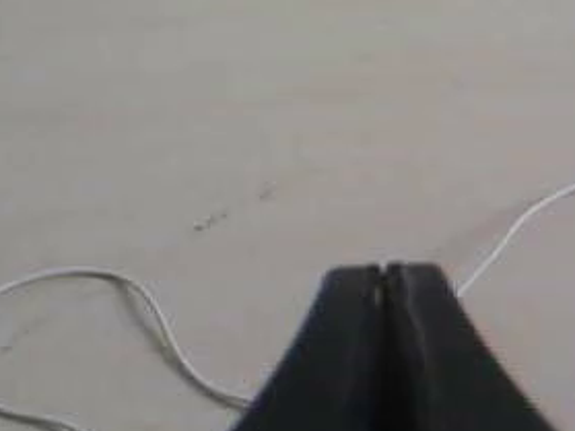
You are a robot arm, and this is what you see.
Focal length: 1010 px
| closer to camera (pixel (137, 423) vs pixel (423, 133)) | Pixel (137, 423) |
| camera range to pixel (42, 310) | 369 mm |
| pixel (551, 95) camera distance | 431 mm |
